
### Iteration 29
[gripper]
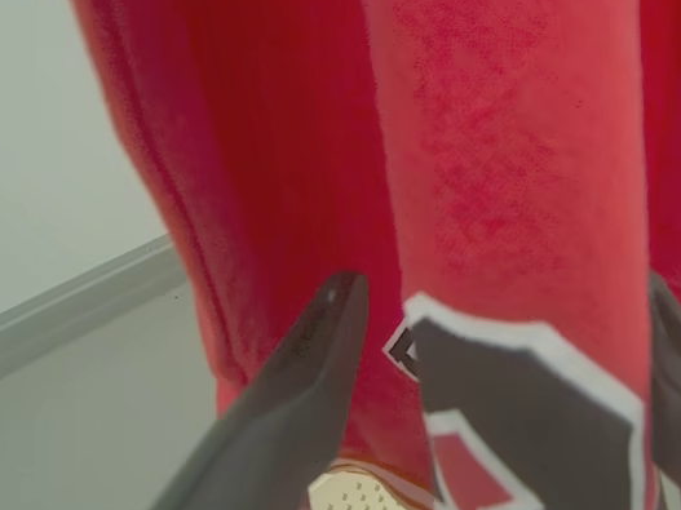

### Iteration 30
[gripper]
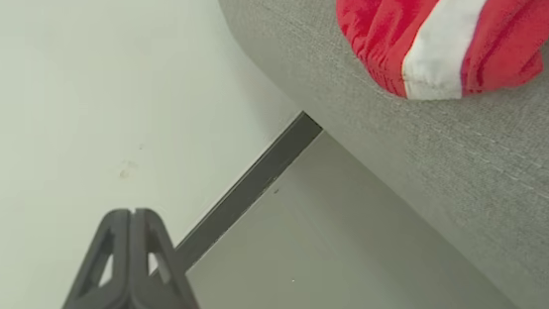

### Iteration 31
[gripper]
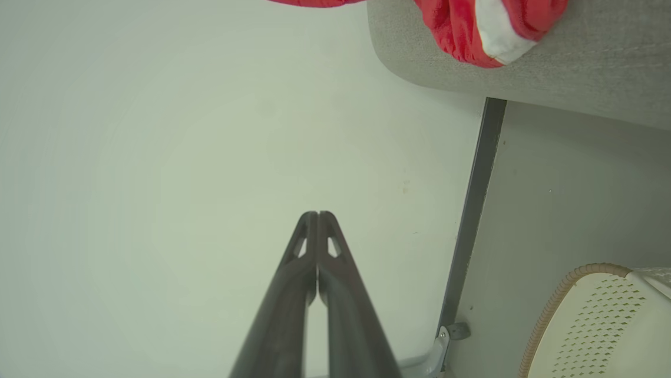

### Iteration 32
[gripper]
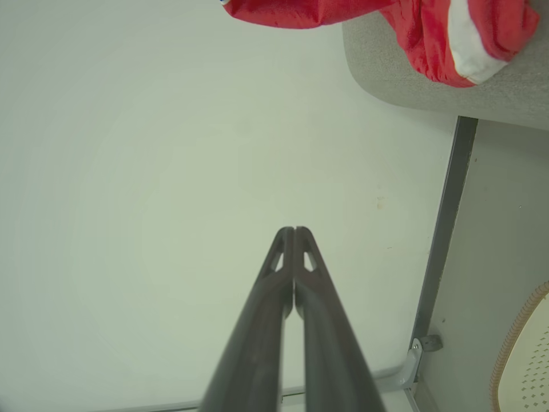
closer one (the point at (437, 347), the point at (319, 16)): the point at (319, 16)
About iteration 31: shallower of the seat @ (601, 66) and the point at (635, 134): the seat @ (601, 66)
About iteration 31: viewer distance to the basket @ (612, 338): 0.395 m
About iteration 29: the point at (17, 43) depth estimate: 0.666 m
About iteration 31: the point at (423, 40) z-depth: 0.287 m
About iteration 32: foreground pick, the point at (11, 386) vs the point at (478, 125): the point at (478, 125)
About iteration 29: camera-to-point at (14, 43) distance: 0.664 m
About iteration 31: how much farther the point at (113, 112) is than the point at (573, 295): 0.159 m
